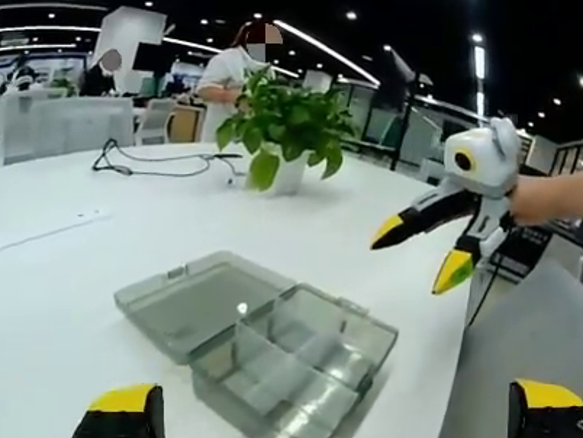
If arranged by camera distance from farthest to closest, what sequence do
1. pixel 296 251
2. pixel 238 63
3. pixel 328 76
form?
pixel 328 76 > pixel 238 63 > pixel 296 251

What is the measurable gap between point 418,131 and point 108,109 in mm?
5385

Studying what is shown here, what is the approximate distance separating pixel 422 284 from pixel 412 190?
3.162 feet

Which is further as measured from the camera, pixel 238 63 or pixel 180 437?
pixel 238 63

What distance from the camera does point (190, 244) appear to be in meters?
0.449

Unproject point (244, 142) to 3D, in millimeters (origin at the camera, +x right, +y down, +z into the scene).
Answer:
(-115, -183, 712)

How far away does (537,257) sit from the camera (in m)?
2.224

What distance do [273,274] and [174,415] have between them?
0.194 metres

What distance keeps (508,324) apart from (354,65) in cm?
580.3

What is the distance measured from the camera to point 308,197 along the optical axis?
0.813 meters

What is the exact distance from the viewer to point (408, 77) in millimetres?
1916

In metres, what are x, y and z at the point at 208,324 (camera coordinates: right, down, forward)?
(-0.078, 0.093, 0.261)

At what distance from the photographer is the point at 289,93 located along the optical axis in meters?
0.715

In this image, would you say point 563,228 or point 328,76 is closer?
point 563,228

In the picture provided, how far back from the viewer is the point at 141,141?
2576 mm

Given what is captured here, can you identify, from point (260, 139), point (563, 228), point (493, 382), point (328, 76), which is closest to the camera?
point (493, 382)

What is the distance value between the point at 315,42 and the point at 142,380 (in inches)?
227.24

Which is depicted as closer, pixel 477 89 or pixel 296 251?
pixel 296 251

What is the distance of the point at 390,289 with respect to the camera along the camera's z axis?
440mm

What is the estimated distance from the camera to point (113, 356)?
224 millimetres

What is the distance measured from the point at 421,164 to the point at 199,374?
583.5 cm

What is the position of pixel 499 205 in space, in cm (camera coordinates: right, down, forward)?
(21.9, -2.1, 27.1)

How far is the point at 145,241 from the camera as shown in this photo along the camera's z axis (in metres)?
0.431
